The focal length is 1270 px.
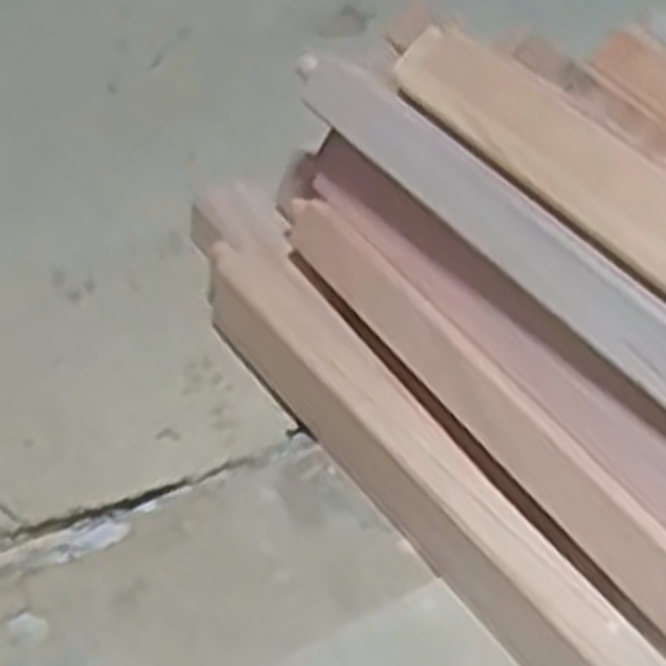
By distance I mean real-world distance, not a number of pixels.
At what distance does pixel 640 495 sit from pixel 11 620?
0.272 metres

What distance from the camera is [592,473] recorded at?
0.537 meters

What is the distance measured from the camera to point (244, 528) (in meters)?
0.594

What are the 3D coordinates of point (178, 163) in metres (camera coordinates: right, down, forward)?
(-0.101, -0.110, 0.836)

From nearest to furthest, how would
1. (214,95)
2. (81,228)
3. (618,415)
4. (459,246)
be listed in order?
(618,415) → (459,246) → (81,228) → (214,95)

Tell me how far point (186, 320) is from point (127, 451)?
3.83 inches

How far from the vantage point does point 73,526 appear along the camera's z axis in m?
0.607

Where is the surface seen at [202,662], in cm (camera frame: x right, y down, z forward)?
(-5.5, 14.0, 53.4)

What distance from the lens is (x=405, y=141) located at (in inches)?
25.03

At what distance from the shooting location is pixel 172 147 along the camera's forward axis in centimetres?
85.1

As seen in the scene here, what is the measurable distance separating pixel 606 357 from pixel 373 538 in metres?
0.140

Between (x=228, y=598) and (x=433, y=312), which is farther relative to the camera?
(x=433, y=312)

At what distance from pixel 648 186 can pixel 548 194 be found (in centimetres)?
4.6

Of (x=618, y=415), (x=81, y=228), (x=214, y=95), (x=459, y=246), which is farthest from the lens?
(x=214, y=95)

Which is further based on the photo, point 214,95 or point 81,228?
point 214,95

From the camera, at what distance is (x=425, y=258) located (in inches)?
24.68

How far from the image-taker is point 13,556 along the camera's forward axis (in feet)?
1.962

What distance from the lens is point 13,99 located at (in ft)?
2.863

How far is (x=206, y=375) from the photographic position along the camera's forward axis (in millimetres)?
676

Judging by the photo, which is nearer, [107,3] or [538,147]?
[538,147]

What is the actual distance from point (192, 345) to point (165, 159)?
0.195 m

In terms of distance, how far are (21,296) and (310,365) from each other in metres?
0.176

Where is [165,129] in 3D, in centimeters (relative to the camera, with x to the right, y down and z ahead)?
(-11.3, -13.7, 86.8)
